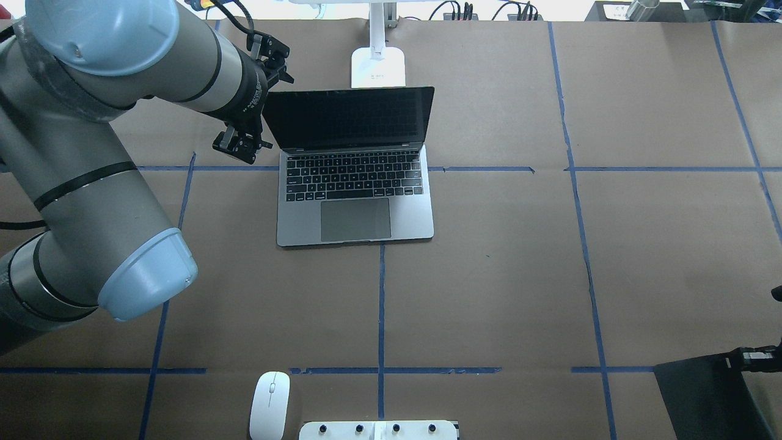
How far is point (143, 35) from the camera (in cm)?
27.6
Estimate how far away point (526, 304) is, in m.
0.80
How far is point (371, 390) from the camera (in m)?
0.74
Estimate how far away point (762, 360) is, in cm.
65.1
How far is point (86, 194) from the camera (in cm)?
31.0
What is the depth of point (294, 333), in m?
0.78
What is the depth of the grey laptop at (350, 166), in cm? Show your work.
Actual span ≈ 30.3 cm
Opposite edges: (277, 168), (423, 163)
Span in pixels = √((423 - 277)² + (168 - 163)²) = 146 px
Focal length ≈ 430 px
Depth = focal length × actual span / span in pixels = 430 × 30.3 / 146 = 89.2 cm
